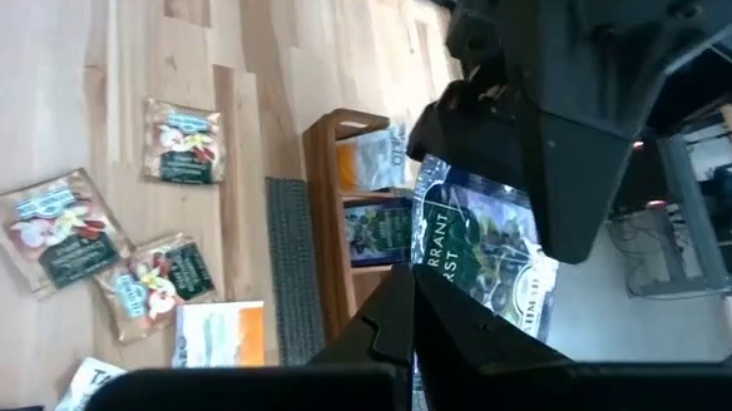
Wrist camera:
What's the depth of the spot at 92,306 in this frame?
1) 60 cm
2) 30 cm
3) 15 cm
2)
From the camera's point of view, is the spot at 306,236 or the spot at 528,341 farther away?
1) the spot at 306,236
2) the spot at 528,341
1)
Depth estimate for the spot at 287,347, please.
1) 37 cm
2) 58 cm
1)
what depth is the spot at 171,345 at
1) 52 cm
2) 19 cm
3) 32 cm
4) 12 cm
3)
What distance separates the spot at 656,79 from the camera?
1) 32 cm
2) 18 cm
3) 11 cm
3)
